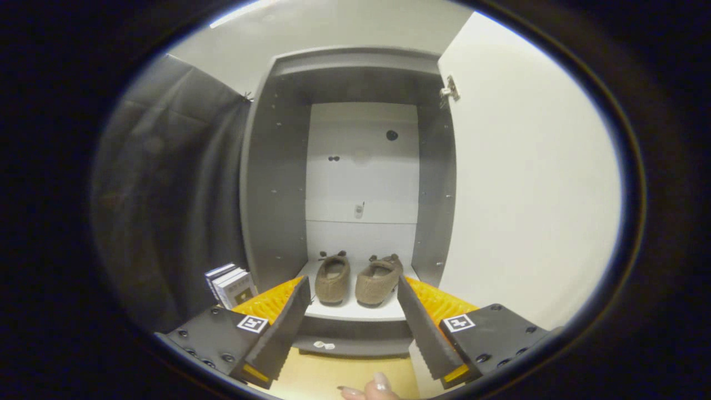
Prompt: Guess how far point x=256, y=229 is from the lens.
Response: 28.0 centimetres

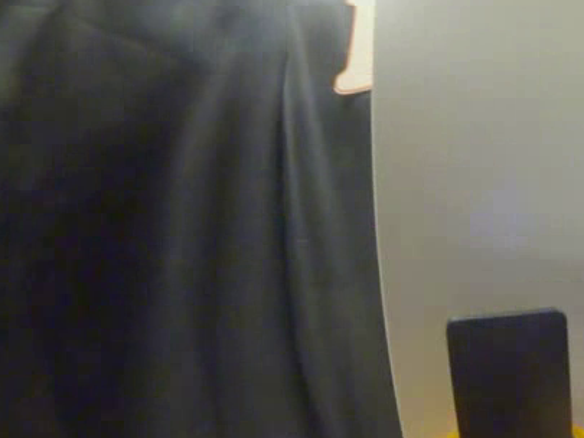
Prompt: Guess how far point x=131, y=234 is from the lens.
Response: 87.1 centimetres

